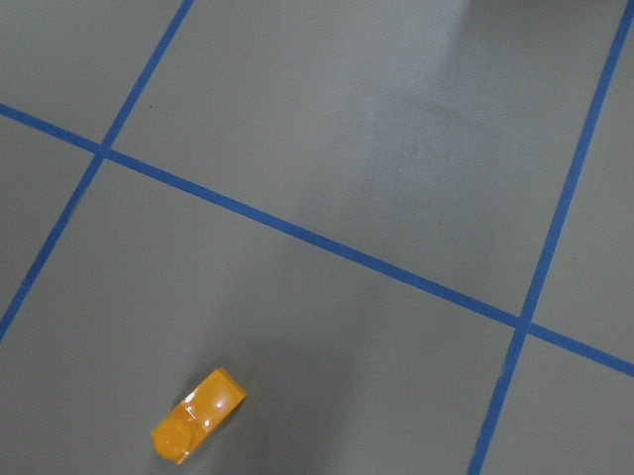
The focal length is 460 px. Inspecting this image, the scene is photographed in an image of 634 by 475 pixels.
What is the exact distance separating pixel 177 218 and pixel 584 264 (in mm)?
355

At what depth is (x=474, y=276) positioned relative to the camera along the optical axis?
1.280 feet

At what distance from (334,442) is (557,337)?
202mm

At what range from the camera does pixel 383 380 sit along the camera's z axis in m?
0.37

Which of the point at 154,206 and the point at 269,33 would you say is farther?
the point at 269,33

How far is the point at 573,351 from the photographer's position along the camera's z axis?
37.5 cm

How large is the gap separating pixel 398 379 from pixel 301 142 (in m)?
0.22

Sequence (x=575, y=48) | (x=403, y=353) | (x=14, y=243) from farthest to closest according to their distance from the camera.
(x=575, y=48) > (x=14, y=243) > (x=403, y=353)

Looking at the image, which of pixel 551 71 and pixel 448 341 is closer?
pixel 448 341

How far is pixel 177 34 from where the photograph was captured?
0.45 m

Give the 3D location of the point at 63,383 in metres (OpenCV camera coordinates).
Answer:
(-0.210, 0.122, 0.378)

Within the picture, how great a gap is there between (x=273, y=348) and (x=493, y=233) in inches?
8.39

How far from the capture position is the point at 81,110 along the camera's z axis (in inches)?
16.94

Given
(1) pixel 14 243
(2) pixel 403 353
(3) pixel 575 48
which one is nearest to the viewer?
(2) pixel 403 353

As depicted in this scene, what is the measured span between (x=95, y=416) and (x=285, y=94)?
32.3 cm

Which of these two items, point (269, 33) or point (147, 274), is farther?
point (269, 33)

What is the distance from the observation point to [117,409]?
37.3 centimetres

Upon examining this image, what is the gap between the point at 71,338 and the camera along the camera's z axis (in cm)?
38.6

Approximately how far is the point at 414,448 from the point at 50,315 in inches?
12.70

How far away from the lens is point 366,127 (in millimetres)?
421

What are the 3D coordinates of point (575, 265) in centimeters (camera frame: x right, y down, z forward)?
(21.9, 2.5, 39.0)

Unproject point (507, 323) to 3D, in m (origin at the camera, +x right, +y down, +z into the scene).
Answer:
(0.158, 0.073, 0.381)

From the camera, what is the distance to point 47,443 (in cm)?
36.8
